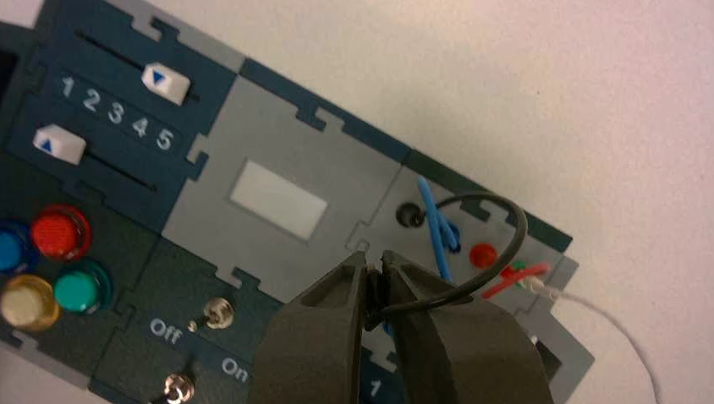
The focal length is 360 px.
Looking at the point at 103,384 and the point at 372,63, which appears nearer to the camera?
the point at 372,63

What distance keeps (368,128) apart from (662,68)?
0.495ft

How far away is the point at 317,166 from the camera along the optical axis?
0.19 metres

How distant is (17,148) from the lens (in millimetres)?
195

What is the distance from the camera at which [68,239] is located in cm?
19.3

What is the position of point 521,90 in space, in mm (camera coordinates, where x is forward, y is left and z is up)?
(186, -85, 58)

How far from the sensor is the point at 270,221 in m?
0.20

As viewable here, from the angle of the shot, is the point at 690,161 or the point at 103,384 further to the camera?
the point at 103,384

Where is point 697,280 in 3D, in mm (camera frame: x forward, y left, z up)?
(192, -181, -42)

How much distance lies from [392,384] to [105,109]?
0.22 m

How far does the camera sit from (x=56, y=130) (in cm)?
18.6

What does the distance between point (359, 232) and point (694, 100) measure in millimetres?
183

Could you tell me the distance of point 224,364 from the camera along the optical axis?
206 millimetres

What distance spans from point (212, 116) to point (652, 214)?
23.8cm

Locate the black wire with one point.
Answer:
[522,226]

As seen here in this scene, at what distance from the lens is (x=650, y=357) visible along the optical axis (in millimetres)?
197

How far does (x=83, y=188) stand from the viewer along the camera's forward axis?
197mm
